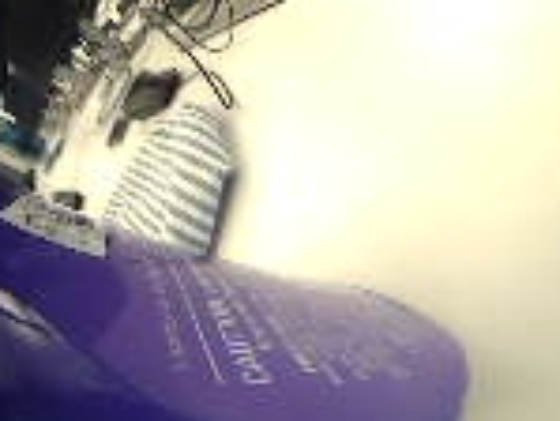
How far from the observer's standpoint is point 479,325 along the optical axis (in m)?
0.090

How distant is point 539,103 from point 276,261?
0.158 metres

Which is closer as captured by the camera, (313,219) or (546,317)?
(546,317)

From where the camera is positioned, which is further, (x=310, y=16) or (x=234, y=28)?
(x=234, y=28)

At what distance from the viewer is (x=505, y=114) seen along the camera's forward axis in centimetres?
9.2

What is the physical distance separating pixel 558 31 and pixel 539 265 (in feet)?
0.347

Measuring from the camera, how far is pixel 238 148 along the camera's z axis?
227 millimetres

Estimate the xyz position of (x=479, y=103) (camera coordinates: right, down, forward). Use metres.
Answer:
(0.089, -0.045, 0.101)

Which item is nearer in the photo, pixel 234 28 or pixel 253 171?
pixel 253 171

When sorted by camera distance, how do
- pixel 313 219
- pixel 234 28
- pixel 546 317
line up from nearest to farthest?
pixel 546 317 < pixel 313 219 < pixel 234 28

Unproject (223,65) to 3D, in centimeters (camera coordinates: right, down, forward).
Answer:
(-6.8, -15.9, 29.1)

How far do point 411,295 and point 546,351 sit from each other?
0.059 meters

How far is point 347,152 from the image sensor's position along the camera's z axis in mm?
150

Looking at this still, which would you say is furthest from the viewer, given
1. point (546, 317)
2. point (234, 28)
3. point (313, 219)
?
point (234, 28)

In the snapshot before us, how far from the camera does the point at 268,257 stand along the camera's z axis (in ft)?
0.574

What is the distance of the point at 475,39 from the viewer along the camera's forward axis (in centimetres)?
10.3

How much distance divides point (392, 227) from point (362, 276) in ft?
0.089

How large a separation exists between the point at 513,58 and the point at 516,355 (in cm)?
12.8

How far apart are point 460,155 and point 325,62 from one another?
0.399ft

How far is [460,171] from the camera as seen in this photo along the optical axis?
0.343 ft

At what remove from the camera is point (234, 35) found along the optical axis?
0.300m

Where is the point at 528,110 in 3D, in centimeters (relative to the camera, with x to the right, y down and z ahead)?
(10.2, -3.7, 8.4)

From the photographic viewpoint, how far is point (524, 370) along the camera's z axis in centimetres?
7.4
